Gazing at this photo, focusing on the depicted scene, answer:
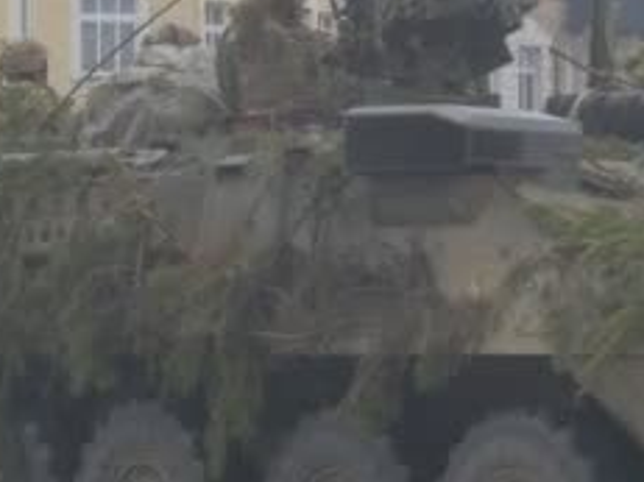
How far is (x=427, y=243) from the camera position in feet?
47.6

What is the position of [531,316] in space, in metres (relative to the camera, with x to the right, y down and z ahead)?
(0.74, 0.27, 14.02)

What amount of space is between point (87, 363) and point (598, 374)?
8.89 ft

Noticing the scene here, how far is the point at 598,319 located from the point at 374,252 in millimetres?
1285

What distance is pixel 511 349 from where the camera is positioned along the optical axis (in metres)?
14.1

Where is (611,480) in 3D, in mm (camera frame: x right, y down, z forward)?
(1022, 846, 14006)

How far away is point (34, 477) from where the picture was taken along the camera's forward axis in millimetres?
16512

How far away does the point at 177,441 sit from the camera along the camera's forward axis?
15.7 metres

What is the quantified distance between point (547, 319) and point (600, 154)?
1007 millimetres

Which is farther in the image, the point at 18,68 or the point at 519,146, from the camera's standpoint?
the point at 18,68

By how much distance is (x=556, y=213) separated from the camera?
46.0 feet

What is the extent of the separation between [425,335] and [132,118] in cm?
249

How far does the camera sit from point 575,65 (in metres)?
16.5

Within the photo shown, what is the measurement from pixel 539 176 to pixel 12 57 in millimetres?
3671

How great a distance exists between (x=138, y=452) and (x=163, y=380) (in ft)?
1.57

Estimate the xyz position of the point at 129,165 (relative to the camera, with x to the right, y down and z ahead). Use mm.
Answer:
(-771, -302, 15854)

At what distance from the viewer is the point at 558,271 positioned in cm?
1397

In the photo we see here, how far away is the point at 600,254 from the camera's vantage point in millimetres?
13819

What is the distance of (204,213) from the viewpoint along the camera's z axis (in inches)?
607
